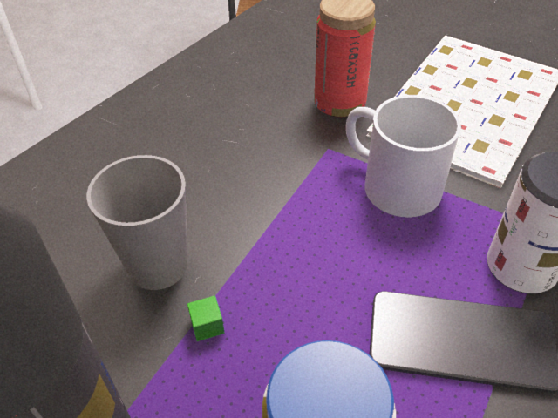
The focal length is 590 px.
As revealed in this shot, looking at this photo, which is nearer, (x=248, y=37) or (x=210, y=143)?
(x=210, y=143)

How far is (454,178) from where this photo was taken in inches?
25.40

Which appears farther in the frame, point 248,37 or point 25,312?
point 248,37

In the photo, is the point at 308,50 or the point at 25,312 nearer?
the point at 25,312

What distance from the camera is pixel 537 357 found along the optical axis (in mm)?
491

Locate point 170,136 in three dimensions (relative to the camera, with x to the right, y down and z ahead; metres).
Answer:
(-0.129, -0.086, 0.700)

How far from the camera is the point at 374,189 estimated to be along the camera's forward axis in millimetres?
605

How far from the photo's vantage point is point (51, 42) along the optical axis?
241.4cm

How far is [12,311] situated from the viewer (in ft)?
0.881

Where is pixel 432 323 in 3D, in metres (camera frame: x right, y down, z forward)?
(0.134, 0.100, 0.514)

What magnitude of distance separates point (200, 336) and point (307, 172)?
232 millimetres

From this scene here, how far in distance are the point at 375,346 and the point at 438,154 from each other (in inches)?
7.27

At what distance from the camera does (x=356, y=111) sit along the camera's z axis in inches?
23.81

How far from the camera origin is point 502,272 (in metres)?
0.537

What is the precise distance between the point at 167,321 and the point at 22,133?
173.3 cm

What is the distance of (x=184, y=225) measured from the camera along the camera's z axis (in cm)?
51.7

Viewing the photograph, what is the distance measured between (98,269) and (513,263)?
0.385 m

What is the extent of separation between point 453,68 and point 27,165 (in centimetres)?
53.8

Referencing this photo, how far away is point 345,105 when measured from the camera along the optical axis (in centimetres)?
69.8

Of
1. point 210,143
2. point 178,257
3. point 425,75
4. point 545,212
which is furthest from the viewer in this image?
point 425,75

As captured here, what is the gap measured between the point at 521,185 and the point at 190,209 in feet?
1.062

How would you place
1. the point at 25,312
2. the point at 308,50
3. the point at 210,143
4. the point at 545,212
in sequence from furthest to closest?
the point at 308,50 → the point at 210,143 → the point at 545,212 → the point at 25,312

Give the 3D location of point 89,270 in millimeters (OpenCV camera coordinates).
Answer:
(-183, 59, 570)
